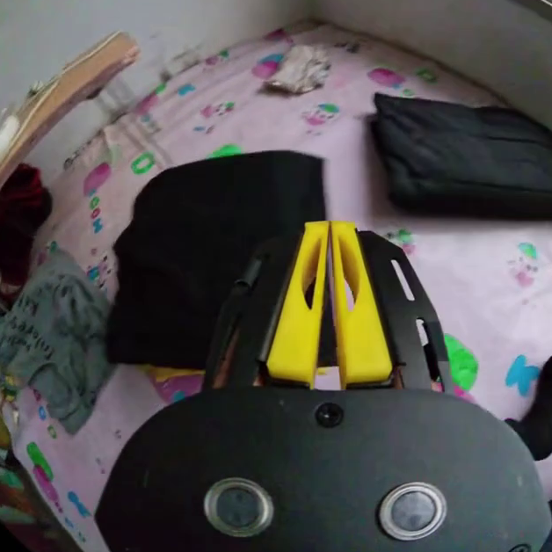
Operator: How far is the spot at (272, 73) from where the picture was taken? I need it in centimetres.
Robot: 76.6 centimetres.
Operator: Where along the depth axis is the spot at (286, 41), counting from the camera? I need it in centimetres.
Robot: 83.8 centimetres.
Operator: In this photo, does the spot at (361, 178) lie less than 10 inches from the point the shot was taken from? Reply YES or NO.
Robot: NO.
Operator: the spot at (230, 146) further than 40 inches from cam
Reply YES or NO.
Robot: NO.
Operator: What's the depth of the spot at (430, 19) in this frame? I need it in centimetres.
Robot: 47.8 centimetres.
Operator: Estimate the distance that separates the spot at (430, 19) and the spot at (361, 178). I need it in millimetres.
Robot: 828 millimetres.
